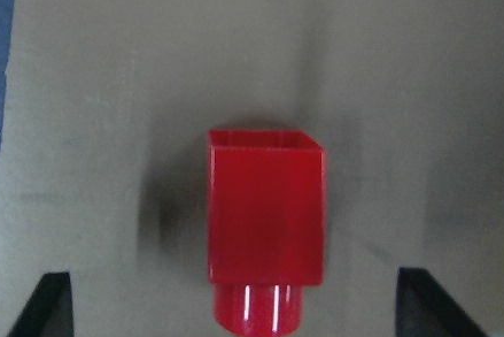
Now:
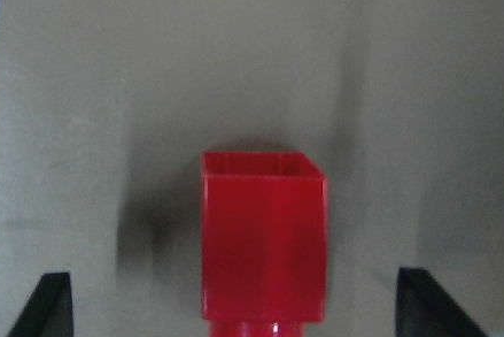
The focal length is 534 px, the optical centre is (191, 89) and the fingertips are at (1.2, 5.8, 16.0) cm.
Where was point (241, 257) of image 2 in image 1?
[245, 224]
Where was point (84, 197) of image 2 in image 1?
[95, 172]
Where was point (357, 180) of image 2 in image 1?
[353, 157]
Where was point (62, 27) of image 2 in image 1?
[76, 11]
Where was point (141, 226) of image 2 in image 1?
[150, 199]
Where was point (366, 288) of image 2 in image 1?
[361, 259]
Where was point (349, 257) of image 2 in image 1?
[345, 229]
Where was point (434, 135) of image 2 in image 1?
[427, 115]
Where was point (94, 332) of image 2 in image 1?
[103, 302]
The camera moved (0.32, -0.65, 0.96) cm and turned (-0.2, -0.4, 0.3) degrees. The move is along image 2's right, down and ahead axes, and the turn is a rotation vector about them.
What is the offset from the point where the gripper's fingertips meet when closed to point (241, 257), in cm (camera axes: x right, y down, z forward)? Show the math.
Same point in image 1: (245, 224)
Lens distortion: small
Corrected for the turn = (245, 224) rotated by (0.2, 0.4, -0.3) degrees = (249, 222)
Shift in y = 222 − 257 = -35 px
Pixels from centre = 222 − 89 = 133 px
Depth = (focal length × move down − pixels from centre × move ahead) / shift = (534 × (-0.65) − 133 × 0.96) / (-35) = (-347.1 − 127.68) / (-35) = -474.78 / (-35) = 13.6 cm
Right of the camera = (x − centre x) × depth / focal length = (241 − 191) × 13.6 / 534 = 1.3 cm
Down from the camera = (y − centre y) × depth / focal length = (257 − 89) × 13.6 / 534 = 4.3 cm
From the fingertips = (right, down, depth) − fingertips = (1.3, 4.3, 13.6) − (1.2, 5.8, 16.0) = (0.1, -1.5, -2.4) cm
Between the fingers? maybe
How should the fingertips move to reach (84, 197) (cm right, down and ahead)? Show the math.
Same point in image 1: (95, 172)
Lens distortion: small
Corrected for the turn = (95, 172) rotated by (0.2, 0.4, -0.3) degrees = (99, 170)
Shift in y = 170 − 197 = -27 px
Pixels from centre = 170 − 89 = 81 px
Depth = (focal length × move down − pixels from centre × move ahead) / shift = (534 × (-0.65) − 81 × 0.96) / (-27) = (-347.1 − 77.76) / (-27) = -424.86 / (-27) = 15.7 cm
Right of the camera = (x − centre x) × depth / focal length = (84 − 191) × 15.7 / 534 = -3.1 cm
Down from the camera = (y − centre y) × depth / focal length = (197 − 89) × 15.7 / 534 = 3.2 cm
From the fingertips = (right, down, depth) − fingertips = (-3.1, 3.2, 15.7) − (1.2, 5.8, 16.0) = (-4.3, -2.6, -0.3) cm
Between the fingers? no
